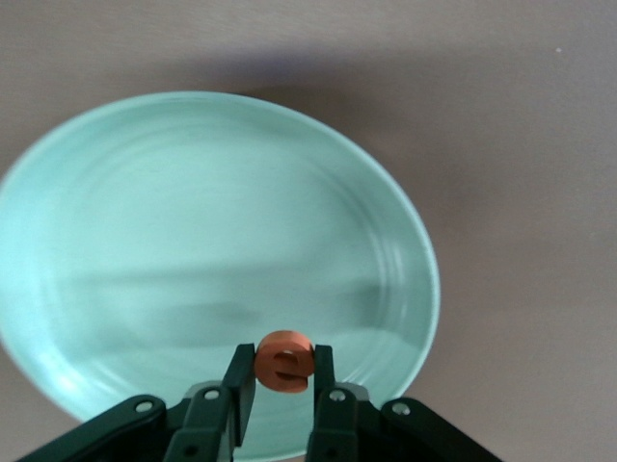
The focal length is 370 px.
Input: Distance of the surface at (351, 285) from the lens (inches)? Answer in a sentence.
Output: Measured from the camera, the surface at (351, 285) is 7.3 in away.
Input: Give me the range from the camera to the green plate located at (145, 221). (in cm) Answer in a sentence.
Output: The distance between the lens and the green plate located at (145, 221) is 17.1 cm.
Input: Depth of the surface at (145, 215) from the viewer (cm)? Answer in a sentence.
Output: The camera is separated from the surface at (145, 215) by 16.9 cm.
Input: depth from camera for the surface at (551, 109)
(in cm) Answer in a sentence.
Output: Measured from the camera, the surface at (551, 109) is 15.4 cm away.
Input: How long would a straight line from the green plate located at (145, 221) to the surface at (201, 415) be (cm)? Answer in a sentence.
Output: A string stretched from the green plate located at (145, 221) to the surface at (201, 415) would measure 9.6 cm.
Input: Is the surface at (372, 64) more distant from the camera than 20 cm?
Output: no
